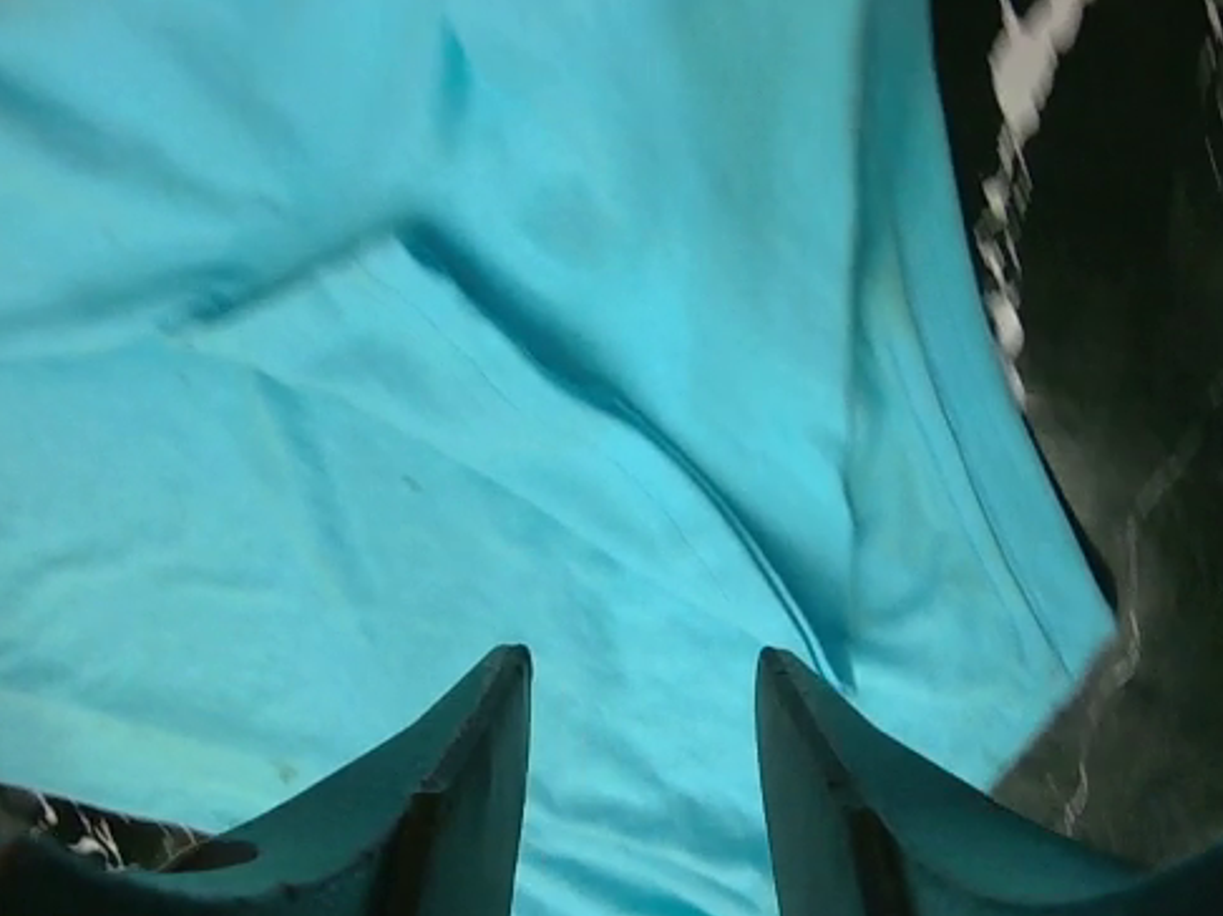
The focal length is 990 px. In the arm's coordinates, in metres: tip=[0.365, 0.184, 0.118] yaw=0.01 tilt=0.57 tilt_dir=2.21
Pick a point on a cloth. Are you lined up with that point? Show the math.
Cloth: at (348, 305)
Spot straight below the gripper: (797, 453)
Gap right in the image ≈ -0.123 m
Gap up in the image ≈ 0.030 m
Image right, in the arm's axes = (cos(yaw), sin(yaw)) = (cos(0.01), sin(0.01)) = (1.000, 0.010)
Image up, in the arm's axes = (-sin(yaw), cos(yaw)) = (-0.010, 1.000)
Move = gap right × image right + gap up × image up = -0.123 × (1.000, 0.010) + 0.030 × (-0.010, 1.000) = (-0.123, 0.029) m
Target = tip + move = (0.365, 0.184) + (-0.123, 0.029) = (0.242, 0.213) m
Length of the move = √((-0.123)² + 0.029²) = 0.126 m
Lined up (within 0.02 m)? 0.126 ≥ 0.02, so no
